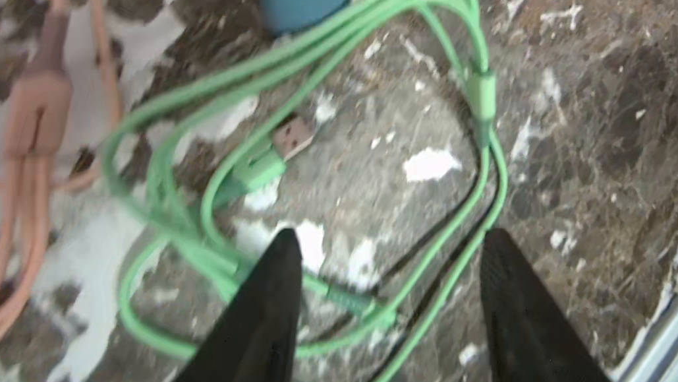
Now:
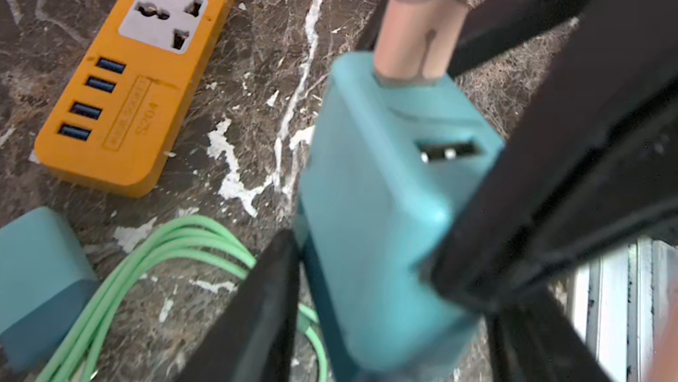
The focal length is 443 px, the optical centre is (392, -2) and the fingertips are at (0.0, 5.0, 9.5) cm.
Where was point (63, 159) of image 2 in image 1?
out of view
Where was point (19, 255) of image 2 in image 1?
out of view
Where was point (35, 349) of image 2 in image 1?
[293, 20]
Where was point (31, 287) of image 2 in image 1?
out of view
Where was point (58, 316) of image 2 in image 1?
[319, 1]
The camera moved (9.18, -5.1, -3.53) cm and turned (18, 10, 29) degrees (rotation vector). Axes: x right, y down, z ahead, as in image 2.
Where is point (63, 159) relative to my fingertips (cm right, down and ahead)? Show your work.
In image 1: out of view, so can't triangulate
Depth by eye ≈ 19.3 cm
Right of the camera ≈ -14.3 cm
Down from the camera ≈ 6.6 cm
From the fingertips = (right, down, depth) − fingertips = (-14.3, 6.6, 19.3) − (0.0, 5.0, 9.5) = (-14.3, 1.6, 9.8) cm
If I closed now, would that point be between the fingertips? no
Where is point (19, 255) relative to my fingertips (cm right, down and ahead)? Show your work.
In image 1: out of view, so can't triangulate
Depth by eye ≈ 16.6 cm
Right of the camera ≈ -14.0 cm
Down from the camera ≈ 9.1 cm
From the fingertips = (right, down, depth) − fingertips = (-14.0, 9.1, 16.6) − (0.0, 5.0, 9.5) = (-14.0, 4.1, 7.1) cm
If I closed now, would that point be between the fingertips? no
